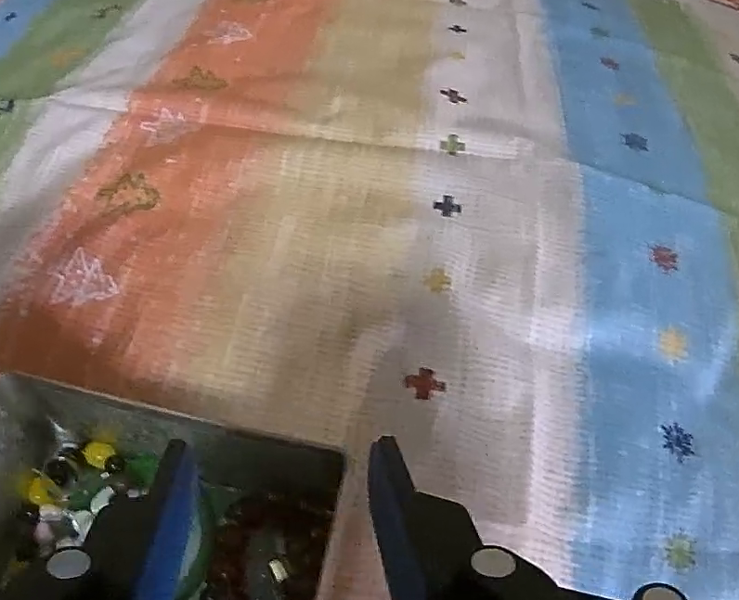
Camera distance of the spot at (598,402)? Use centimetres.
26.5 centimetres

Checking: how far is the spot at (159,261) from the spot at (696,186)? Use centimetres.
36.7 centimetres

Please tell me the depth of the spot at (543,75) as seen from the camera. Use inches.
16.5 inches

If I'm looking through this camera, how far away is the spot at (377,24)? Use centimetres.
44.9 centimetres

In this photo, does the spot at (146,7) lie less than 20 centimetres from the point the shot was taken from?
Nope

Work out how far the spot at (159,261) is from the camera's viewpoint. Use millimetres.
298 millimetres

